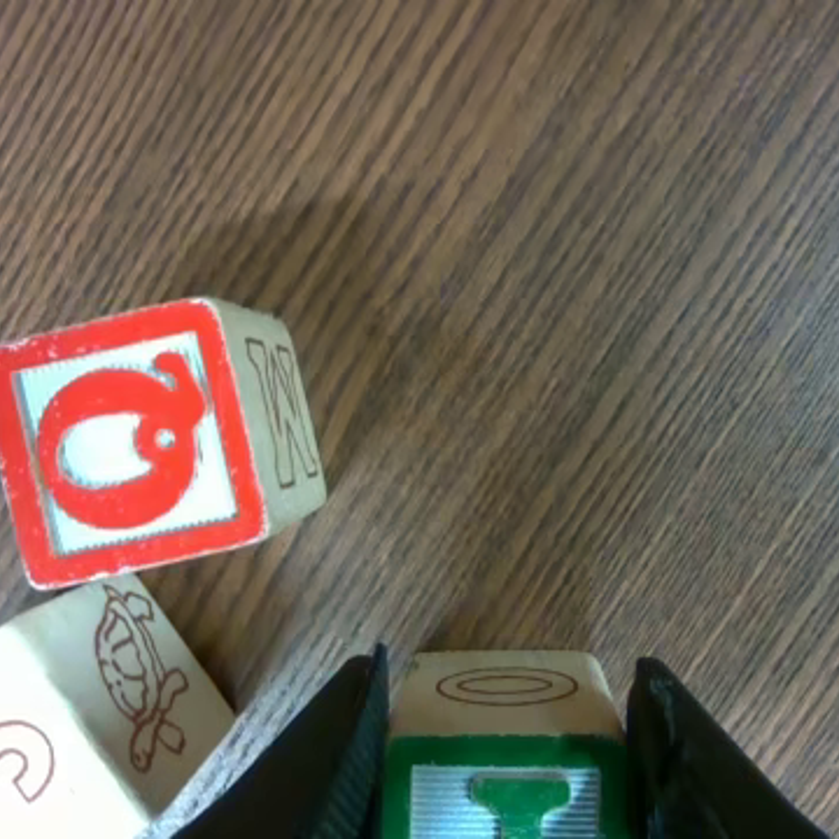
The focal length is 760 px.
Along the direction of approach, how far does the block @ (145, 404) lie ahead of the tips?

9mm.

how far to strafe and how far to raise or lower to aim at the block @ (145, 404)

42mm to the left, 36mm up.

